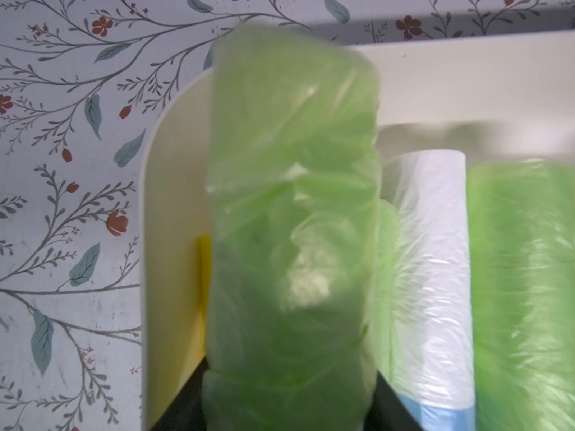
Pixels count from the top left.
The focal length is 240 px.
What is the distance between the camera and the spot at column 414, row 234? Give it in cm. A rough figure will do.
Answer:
~12 centimeters
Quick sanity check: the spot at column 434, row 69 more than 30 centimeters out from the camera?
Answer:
no
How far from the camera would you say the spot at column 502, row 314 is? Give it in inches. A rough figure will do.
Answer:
~4 inches
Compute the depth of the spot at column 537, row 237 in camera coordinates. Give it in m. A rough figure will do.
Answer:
~0.11 meters
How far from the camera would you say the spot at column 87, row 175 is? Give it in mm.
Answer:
~174 millimeters
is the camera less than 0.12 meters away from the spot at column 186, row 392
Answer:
yes
